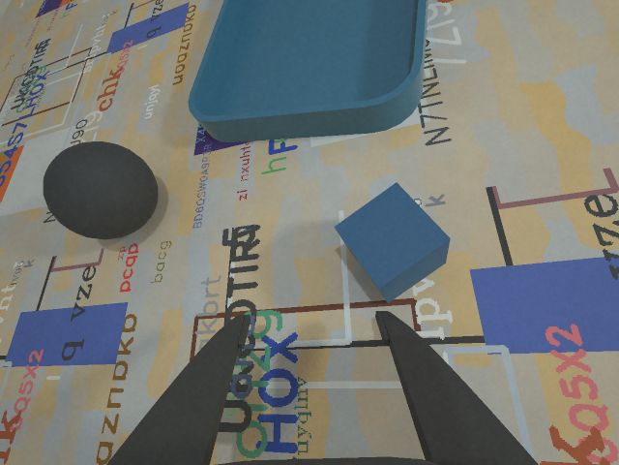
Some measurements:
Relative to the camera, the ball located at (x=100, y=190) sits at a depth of 212 mm.
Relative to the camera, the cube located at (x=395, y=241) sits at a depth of 155 mm.
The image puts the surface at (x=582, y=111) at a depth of 189 mm.
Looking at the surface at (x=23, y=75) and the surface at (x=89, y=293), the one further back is the surface at (x=23, y=75).
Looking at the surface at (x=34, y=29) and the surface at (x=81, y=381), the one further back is the surface at (x=34, y=29).
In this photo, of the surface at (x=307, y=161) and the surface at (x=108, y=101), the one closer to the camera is the surface at (x=307, y=161).
